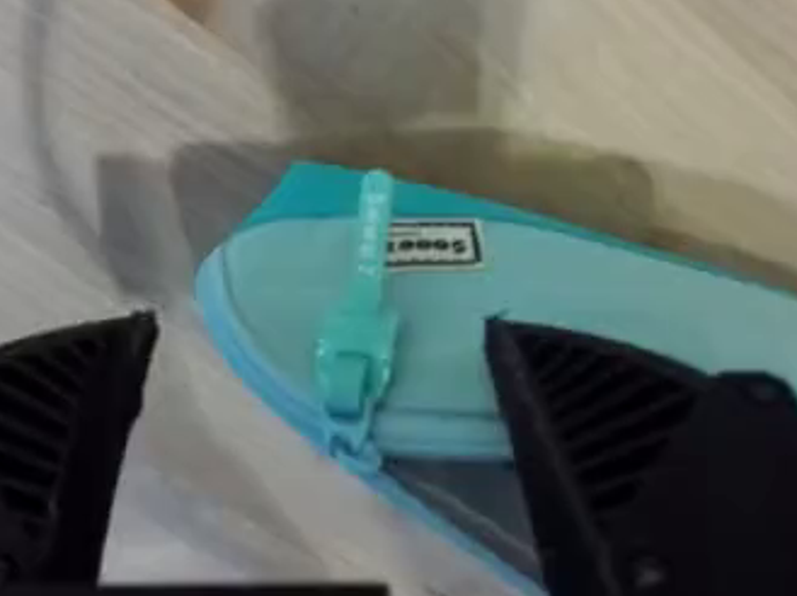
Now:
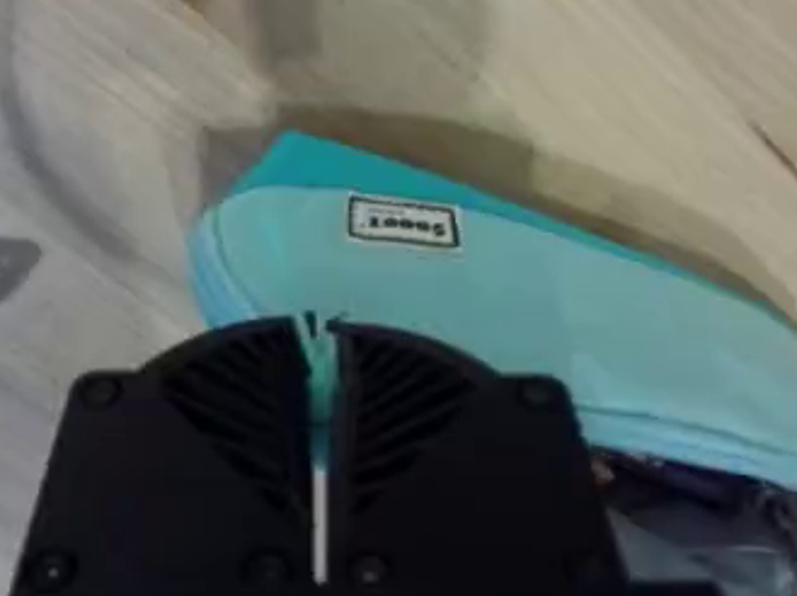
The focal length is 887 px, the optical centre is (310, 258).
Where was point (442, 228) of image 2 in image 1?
[462, 245]
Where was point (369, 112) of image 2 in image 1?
[392, 125]
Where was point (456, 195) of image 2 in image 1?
[485, 210]
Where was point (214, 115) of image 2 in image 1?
[228, 135]
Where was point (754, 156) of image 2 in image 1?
out of view
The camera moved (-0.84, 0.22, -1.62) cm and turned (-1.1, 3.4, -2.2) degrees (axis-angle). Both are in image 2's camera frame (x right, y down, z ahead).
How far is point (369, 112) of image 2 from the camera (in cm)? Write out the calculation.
Same point in image 1: (392, 125)
Lens distortion: small
Corrected for the turn = (392, 125) rotated by (1.1, -3.4, 2.2) degrees = (345, 110)
Disparity in x = 345 - 369 = -24 px
Pixels from centre = 345 - 310 = 35 px
Depth = (focal length * move right - pixels from centre * move ahead) / disparity = (887 * (-0.84) - 35 * (-1.62)) / (-24) = (-745.08 - (-56.7)) / (-24) = -688.38 / (-24) = 28.7 cm
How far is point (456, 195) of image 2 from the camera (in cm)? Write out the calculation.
Same point in image 1: (485, 210)
Lens distortion: small
Corrected for the turn = (485, 210) rotated by (1.1, -3.4, 2.2) degrees = (433, 199)
Disparity in x = 433 - 456 = -23 px
Pixels from centre = 433 - 310 = 123 px
Depth = (focal length * move right - pixels from centre * move ahead) / disparity = (887 * (-0.84) - 123 * (-1.62)) / (-23) = (-745.08 - (-199.26)) / (-23) = -545.82 / (-23) = 23.7 cm
